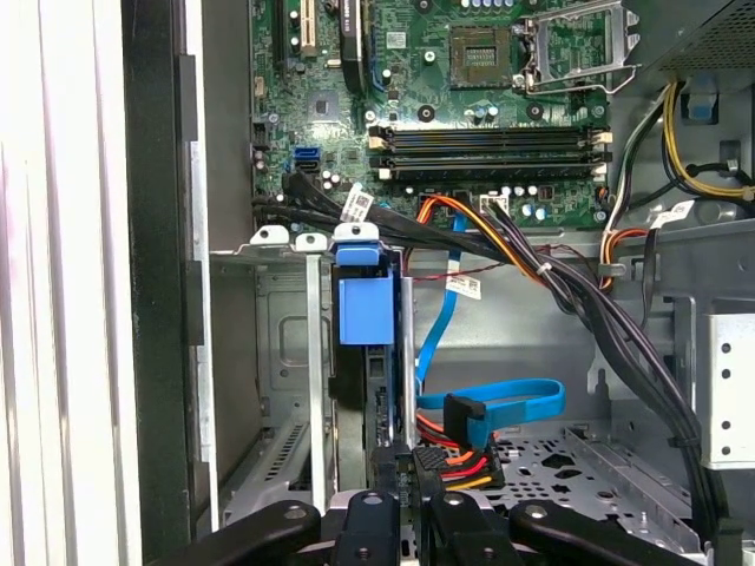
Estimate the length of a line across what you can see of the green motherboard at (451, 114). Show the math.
Physical span ≈ 24.4 cm
Edge pixels: (254, 114), (606, 114)
Span in pixels = 606 - 254 = 352 px
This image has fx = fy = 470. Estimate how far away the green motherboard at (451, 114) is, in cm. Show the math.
Distance = focal length × physical span / span in pixels = 470 × 24.4 / 352 = 32.6 cm
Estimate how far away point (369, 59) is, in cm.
28.5
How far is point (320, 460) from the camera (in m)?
0.19
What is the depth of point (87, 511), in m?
0.35
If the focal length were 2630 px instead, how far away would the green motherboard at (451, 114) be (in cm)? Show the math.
Distance = focal length × physical span / span in pixels = 2630 × 24.4 / 352 = 182.3 cm
